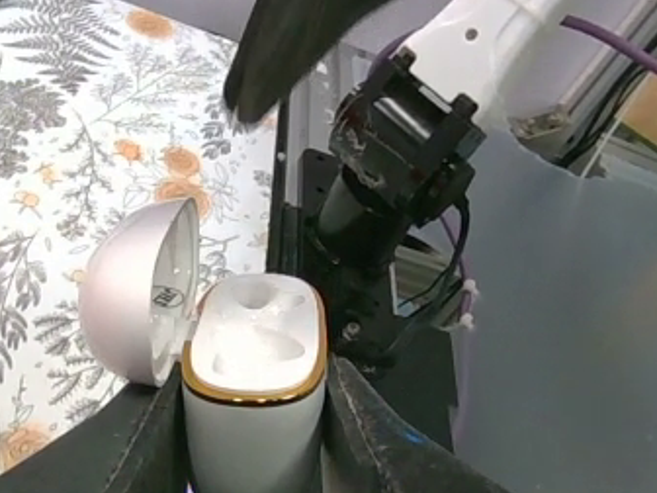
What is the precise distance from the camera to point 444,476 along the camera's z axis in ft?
0.28

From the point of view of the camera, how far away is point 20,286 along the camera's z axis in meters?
0.42

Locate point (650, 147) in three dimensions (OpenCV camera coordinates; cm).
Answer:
(38.0, -11.6, 94.8)

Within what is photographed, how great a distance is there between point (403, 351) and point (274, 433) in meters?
0.41

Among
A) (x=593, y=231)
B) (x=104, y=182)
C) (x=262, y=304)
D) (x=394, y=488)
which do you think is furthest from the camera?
(x=593, y=231)

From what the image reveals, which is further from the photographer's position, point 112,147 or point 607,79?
point 607,79

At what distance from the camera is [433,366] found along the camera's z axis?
0.52 meters

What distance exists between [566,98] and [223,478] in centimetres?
75.4

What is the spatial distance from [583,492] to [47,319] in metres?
0.35

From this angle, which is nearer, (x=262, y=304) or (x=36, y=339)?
(x=262, y=304)

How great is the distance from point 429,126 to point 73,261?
0.735 feet

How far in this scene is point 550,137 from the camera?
2.628 feet

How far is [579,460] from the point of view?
0.52 metres

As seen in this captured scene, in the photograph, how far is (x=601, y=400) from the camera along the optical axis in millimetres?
573

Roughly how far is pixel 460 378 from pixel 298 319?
41.9 centimetres

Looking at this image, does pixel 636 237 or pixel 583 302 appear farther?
pixel 636 237

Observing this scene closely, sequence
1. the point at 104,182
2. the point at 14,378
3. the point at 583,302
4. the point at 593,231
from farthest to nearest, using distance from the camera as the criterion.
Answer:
1. the point at 593,231
2. the point at 583,302
3. the point at 104,182
4. the point at 14,378

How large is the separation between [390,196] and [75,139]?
22.4 cm

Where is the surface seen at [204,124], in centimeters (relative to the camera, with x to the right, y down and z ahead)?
(-9.8, -9.5, 59.8)

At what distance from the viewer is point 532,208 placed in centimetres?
72.1

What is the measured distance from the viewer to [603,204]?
30.71 inches

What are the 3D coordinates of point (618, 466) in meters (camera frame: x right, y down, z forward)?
(0.196, 0.150, 0.531)

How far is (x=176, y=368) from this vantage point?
12.5 cm
